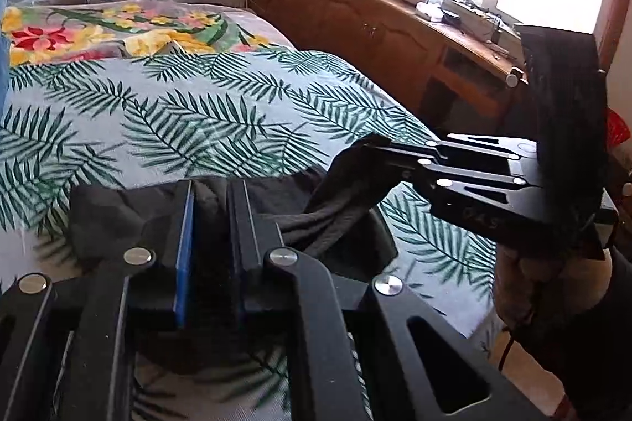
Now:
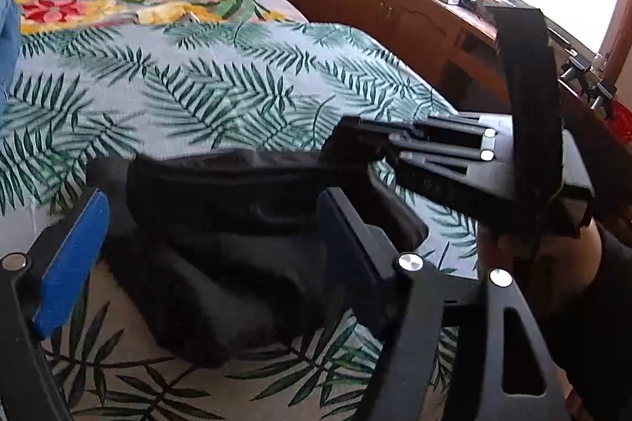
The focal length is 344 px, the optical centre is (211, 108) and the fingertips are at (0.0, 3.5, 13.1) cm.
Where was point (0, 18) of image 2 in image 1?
out of view
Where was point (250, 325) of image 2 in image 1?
[219, 336]
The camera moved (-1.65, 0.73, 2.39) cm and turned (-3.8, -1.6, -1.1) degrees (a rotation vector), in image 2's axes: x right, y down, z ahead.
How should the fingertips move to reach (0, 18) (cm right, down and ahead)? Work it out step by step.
Same point in image 1: out of view, so can't triangulate
Estimated depth ≈ 27.0 cm
Right of the camera ≈ -19.8 cm
Down from the camera ≈ -8.5 cm
From the fingertips = (right, down, depth) − fingertips = (-19.8, -8.5, 27.0) − (0.0, 3.5, 13.1) = (-19.8, -12.0, 13.9) cm
Between the fingers? no
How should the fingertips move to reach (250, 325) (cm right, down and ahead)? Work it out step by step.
Same point in image 1: (219, 336)
Lens distortion: too large to triangulate
Estimated depth ≈ 14.2 cm
Right of the camera ≈ 1.9 cm
Down from the camera ≈ 10.5 cm
From the fingertips = (right, down, depth) − fingertips = (1.9, 10.5, 14.2) − (0.0, 3.5, 13.1) = (1.9, 7.0, 1.1) cm
Between the fingers? no
